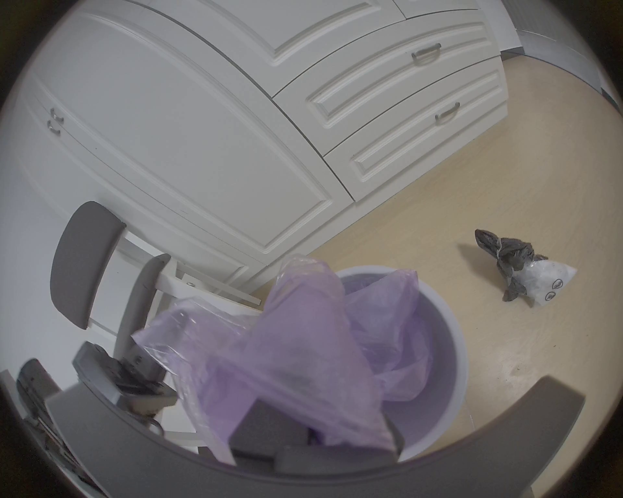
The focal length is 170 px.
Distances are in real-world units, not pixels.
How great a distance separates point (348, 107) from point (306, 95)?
3.93 inches

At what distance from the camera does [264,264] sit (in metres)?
0.636

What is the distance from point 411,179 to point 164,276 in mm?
674

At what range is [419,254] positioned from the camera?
1.266 feet

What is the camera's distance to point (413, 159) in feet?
1.389

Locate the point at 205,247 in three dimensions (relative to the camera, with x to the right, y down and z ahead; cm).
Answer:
(-36.8, -0.6, 52.5)

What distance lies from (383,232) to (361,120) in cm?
31.9

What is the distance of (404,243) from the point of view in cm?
42.8

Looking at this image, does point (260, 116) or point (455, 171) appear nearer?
point (260, 116)

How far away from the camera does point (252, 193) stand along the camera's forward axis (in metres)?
0.429

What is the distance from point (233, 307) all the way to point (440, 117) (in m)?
0.706

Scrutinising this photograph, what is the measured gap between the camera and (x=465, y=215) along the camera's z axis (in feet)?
1.110

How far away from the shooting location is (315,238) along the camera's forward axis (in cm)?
60.1

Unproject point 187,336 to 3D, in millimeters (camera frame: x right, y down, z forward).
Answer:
(-115, 80, 124)

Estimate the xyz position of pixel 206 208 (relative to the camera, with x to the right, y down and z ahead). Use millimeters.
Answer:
(-300, -117, 428)

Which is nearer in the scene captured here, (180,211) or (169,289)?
(169,289)

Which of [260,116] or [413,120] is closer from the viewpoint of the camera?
[260,116]

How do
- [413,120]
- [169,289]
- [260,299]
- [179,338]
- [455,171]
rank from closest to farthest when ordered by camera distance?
[179,338]
[169,289]
[413,120]
[455,171]
[260,299]

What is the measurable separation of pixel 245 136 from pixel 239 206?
19.2 cm

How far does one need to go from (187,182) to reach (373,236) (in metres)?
0.555

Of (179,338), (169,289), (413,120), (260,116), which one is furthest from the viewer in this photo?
(413,120)

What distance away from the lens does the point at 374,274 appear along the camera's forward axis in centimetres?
19.4

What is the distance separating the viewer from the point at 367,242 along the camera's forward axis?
1.675 feet
